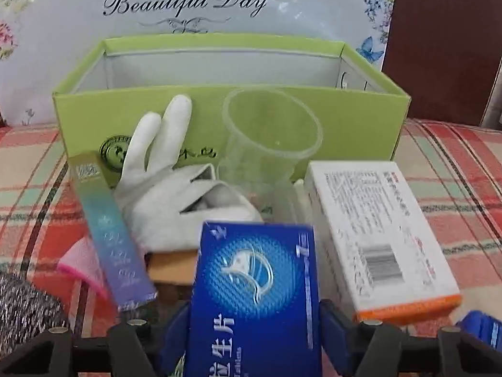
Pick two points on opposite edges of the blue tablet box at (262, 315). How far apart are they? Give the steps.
Real size ≈ 5.1 cm
Opposite edges: (188, 315), (318, 315)
Size in the image = 318 - 188 = 130 px
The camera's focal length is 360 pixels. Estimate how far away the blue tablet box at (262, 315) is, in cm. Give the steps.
Depth = focal length × real size / size in the image = 360 × 5.1 / 130 = 14.1 cm
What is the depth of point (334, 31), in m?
0.36
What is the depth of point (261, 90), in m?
0.24
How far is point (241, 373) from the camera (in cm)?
12.1
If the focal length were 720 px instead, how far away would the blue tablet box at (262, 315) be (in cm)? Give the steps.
Depth = focal length × real size / size in the image = 720 × 5.1 / 130 = 28.2 cm
